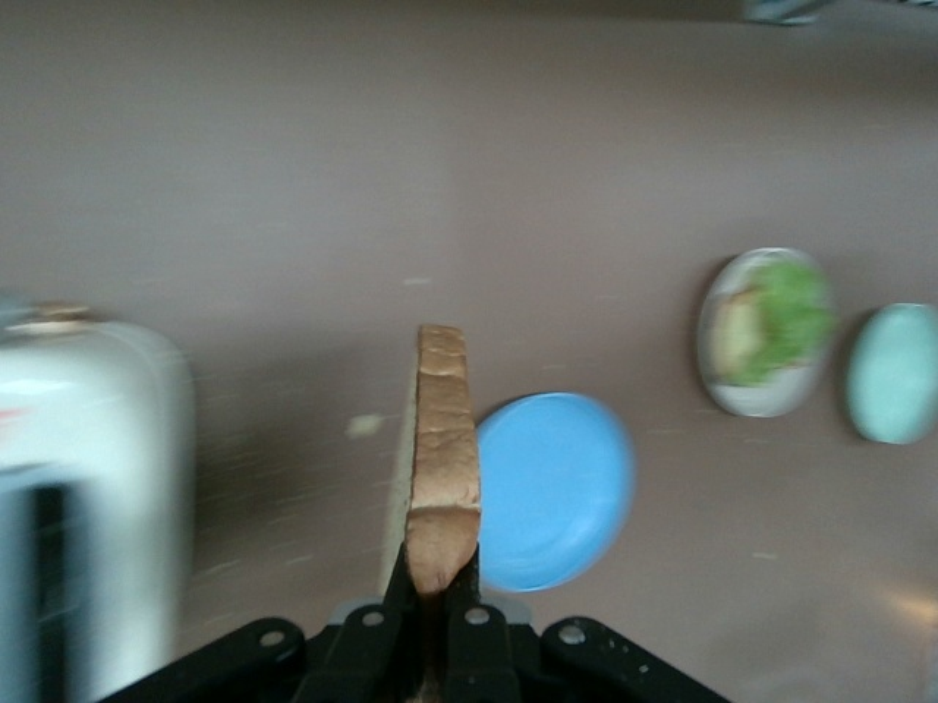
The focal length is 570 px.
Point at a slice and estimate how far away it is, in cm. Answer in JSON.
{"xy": [444, 456], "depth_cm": 16.3}
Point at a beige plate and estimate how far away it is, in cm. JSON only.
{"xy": [721, 375], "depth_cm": 63.6}
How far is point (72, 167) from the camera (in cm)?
37.4
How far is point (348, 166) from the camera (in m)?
0.452
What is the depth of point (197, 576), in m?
0.441
